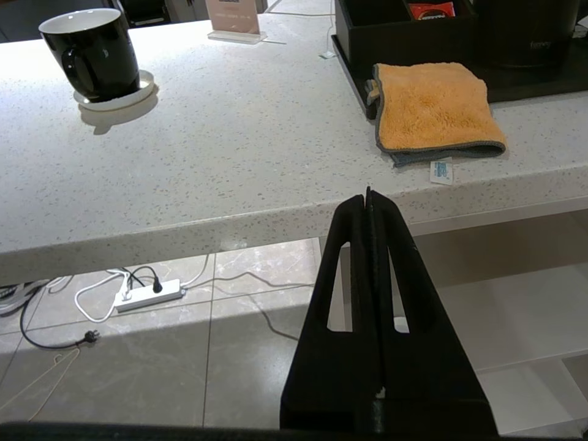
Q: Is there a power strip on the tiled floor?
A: Yes, a power strip is lying on the tiled floor.
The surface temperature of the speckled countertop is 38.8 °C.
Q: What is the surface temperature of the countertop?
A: The countertop's surface temperature is 38.8 °C.
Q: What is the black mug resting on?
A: A white coaster
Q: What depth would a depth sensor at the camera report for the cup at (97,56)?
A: 0.474 m
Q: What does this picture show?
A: A black gripper points toward a pale speckled counter holding a mug, a folded cloth and a dark tray, with cables on the tiled floor below and open shelving to the right.
